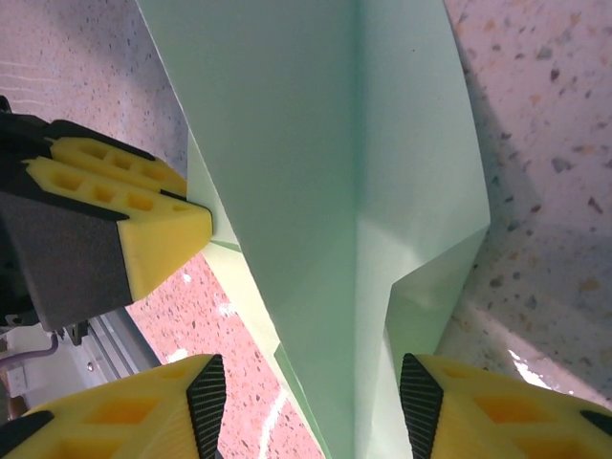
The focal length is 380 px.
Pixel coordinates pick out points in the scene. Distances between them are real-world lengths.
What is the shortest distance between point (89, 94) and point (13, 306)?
0.665ft

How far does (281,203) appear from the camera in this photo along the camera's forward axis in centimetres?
10.9

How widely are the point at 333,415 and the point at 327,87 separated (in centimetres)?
11.4

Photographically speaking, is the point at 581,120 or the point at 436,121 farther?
the point at 436,121

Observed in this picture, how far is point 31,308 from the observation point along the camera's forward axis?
13.8cm

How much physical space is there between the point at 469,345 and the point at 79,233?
12.5 cm

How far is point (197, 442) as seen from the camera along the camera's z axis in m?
0.073

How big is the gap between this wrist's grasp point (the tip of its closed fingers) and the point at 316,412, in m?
0.051

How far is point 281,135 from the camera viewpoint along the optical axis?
0.105 meters

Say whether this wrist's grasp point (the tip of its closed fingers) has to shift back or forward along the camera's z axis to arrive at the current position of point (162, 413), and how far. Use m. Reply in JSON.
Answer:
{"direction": "back", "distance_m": 0.031}

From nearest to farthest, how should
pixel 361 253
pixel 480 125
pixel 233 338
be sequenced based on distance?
1. pixel 480 125
2. pixel 361 253
3. pixel 233 338

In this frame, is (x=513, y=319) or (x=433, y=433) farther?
(x=513, y=319)

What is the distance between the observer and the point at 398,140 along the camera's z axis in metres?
0.114

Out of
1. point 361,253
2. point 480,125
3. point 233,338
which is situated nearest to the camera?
point 480,125

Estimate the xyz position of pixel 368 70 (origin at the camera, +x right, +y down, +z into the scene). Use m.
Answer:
(0.019, -0.050, 0.115)

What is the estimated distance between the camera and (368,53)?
114mm

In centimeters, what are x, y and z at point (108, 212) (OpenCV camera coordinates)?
(-6.4, -0.7, 11.9)

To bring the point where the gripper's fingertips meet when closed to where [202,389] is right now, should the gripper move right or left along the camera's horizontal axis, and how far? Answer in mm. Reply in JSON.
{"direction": "left", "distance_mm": 23}

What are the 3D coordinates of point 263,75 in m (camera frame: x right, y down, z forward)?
(-0.012, -0.042, 0.100)

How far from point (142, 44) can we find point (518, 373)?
0.241 meters

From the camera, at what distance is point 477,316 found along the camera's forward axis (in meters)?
0.109

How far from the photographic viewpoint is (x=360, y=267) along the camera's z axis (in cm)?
12.7

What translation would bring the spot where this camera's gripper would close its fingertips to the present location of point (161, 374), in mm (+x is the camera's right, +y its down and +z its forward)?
(-32, -6, -16)

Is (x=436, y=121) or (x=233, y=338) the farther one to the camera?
(x=233, y=338)

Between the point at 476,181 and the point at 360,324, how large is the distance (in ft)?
0.202

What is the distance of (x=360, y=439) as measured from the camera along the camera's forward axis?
0.469ft
